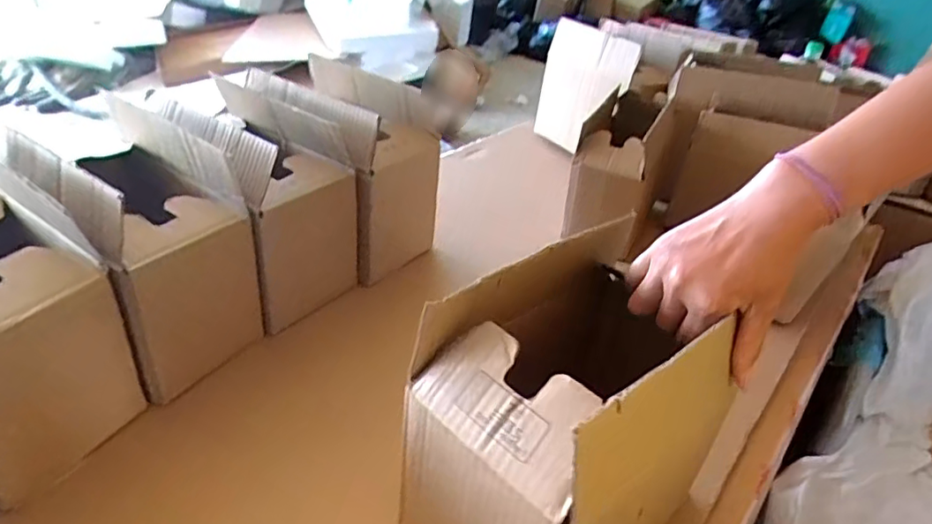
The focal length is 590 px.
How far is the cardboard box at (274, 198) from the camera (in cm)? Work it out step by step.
Endpoints: (155, 93), (282, 330)
True span ≈ 31.4 cm
Apparent span = √((282 − 155)² + (330 − 93)²) = 269 px
Depth = focal length × true span / apparent span = 590 × 31.4 / 269 = 68.9 cm
